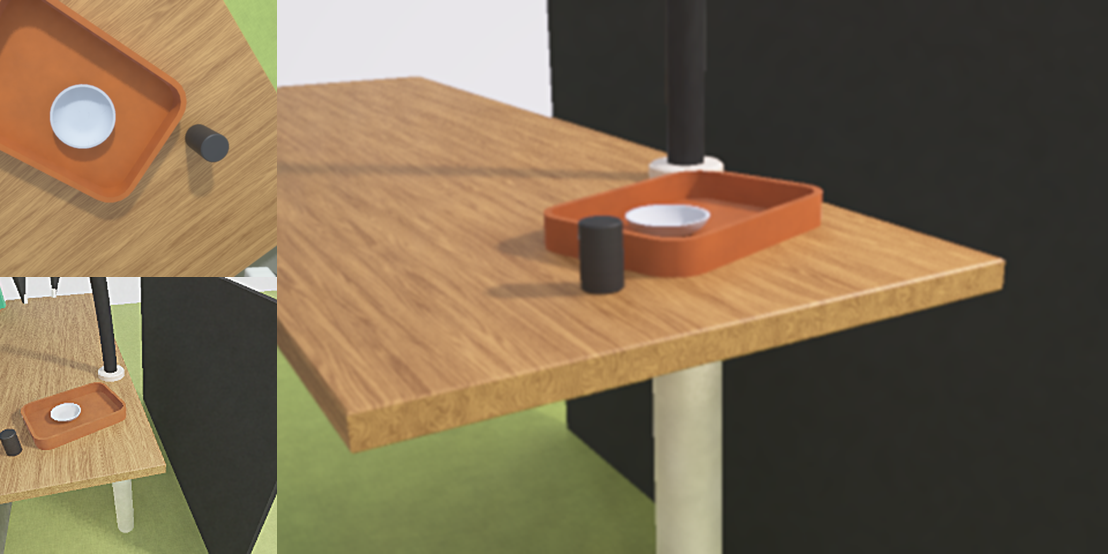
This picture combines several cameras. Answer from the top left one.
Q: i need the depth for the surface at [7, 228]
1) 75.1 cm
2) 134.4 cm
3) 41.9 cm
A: 3) 41.9 cm
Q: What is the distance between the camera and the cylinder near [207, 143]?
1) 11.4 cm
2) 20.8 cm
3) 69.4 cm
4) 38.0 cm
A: 4) 38.0 cm
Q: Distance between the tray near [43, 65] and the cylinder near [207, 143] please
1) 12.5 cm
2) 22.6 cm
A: 2) 22.6 cm
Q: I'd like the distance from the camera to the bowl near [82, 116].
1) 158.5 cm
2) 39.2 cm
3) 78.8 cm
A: 2) 39.2 cm
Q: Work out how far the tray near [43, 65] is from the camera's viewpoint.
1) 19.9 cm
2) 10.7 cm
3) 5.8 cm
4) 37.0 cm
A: 4) 37.0 cm
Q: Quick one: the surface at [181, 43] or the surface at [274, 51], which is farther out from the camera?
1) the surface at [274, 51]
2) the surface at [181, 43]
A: 1) the surface at [274, 51]
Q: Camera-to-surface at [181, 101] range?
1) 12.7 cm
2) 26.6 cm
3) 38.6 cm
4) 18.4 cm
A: 3) 38.6 cm
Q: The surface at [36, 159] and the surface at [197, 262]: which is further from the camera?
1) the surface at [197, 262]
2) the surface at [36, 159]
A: 1) the surface at [197, 262]
